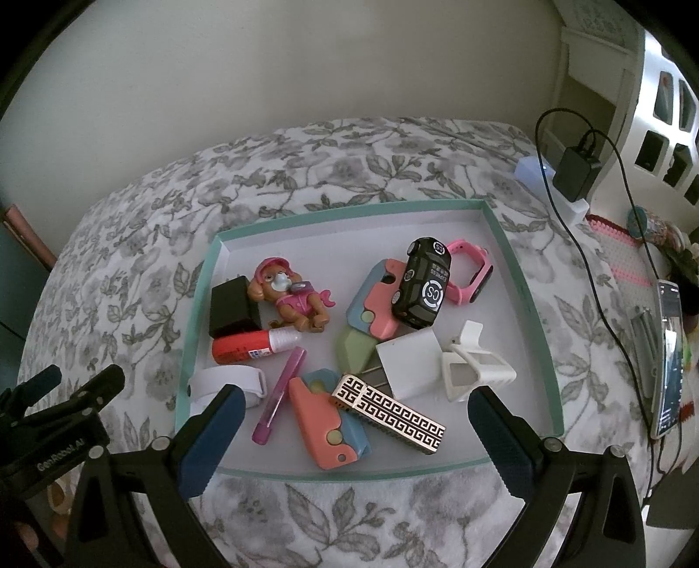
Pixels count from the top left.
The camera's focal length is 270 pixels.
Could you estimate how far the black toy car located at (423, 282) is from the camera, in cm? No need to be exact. 18 centimeters.
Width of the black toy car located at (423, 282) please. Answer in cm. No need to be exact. 3 centimeters.
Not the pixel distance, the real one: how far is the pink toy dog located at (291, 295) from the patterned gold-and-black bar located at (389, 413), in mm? 118 millimeters.
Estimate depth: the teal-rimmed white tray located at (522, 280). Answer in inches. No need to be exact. 8 inches.
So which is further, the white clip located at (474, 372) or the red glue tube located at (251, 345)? The red glue tube.
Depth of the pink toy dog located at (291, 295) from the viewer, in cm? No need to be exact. 21 centimeters.
